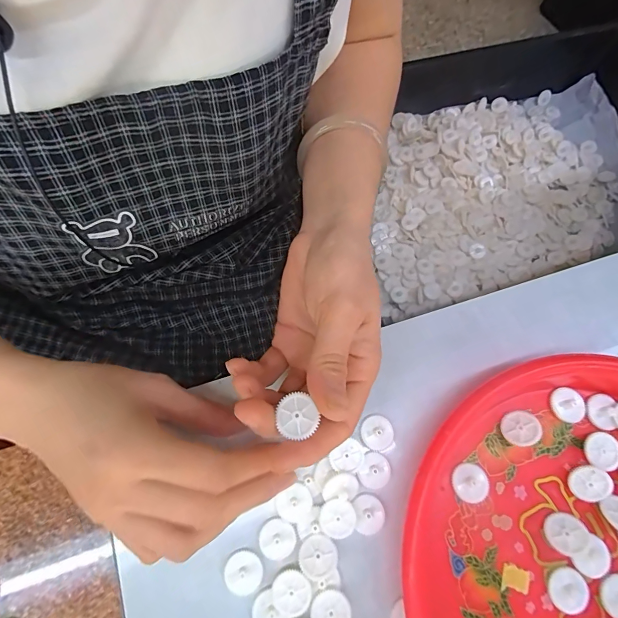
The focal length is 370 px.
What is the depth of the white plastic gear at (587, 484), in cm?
22.4
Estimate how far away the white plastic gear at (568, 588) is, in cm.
20.9
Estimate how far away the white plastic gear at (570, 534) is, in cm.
21.5
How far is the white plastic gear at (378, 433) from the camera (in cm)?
23.6
